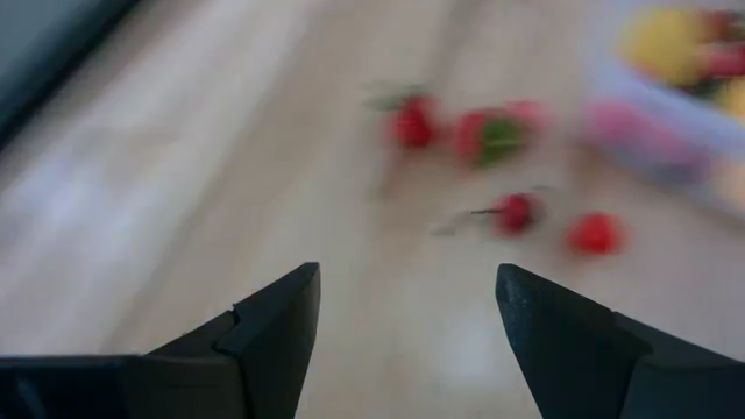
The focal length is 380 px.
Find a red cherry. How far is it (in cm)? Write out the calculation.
Location: (594, 238)
Edge pixels: (594, 213), (594, 254)
Size in the image = 254 − 213 = 41 px
Physical size ≈ 2.2 cm
Depth = focal length × physical size / size in the image = 380 × 2.2 / 41 = 20.4 cm
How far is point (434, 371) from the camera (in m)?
0.189
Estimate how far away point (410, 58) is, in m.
0.272
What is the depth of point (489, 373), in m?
0.189
